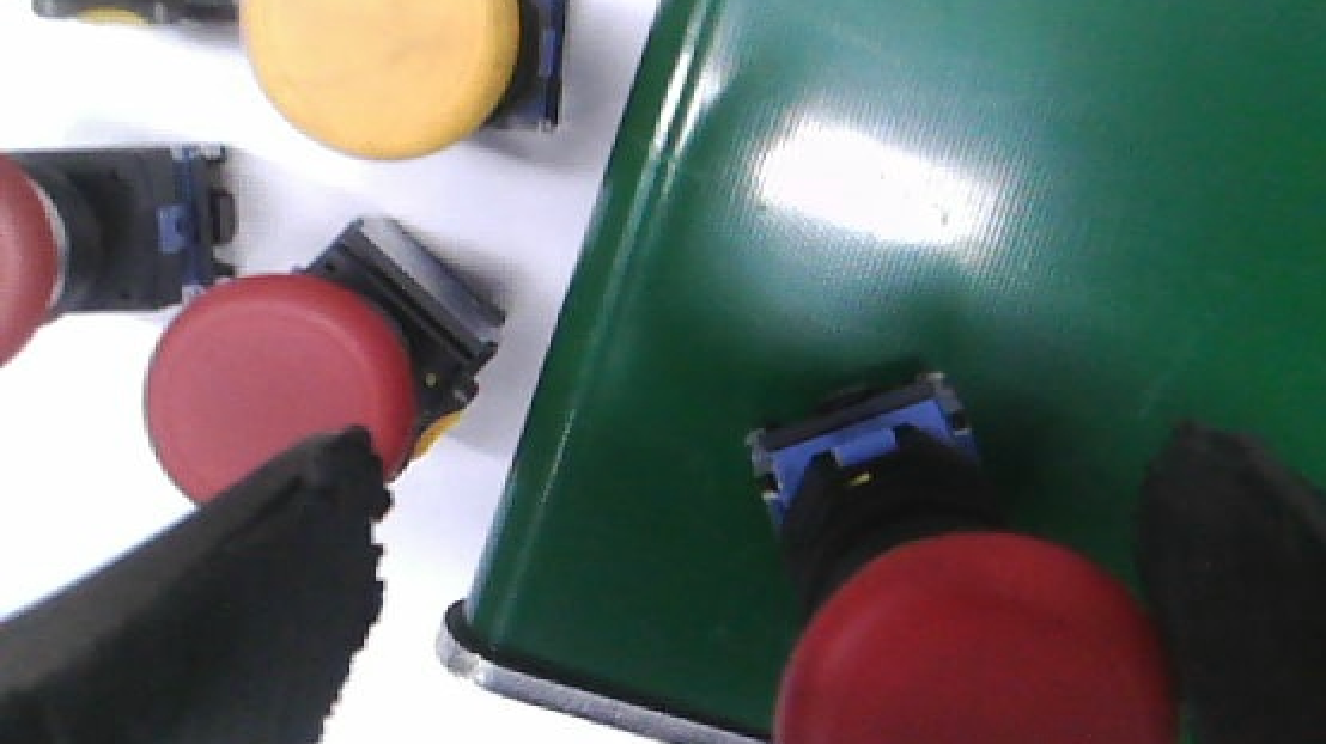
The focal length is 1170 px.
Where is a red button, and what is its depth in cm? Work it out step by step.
Pixel: (975, 711)
Edge pixels: (781, 700), (1174, 700)
Size in the image = 1174 - 781 = 393 px
Physical size ≈ 3.6 cm
Depth = focal length × physical size / size in the image = 1170 × 3.6 / 393 = 10.7 cm
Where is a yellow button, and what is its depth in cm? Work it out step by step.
Pixel: (379, 17)
Edge pixels: (242, 22), (518, 22)
Size in the image = 518 - 242 = 276 px
Physical size ≈ 3.8 cm
Depth = focal length × physical size / size in the image = 1170 × 3.8 / 276 = 16.1 cm
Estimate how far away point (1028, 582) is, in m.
0.11
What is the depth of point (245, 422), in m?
0.17
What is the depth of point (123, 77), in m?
0.24
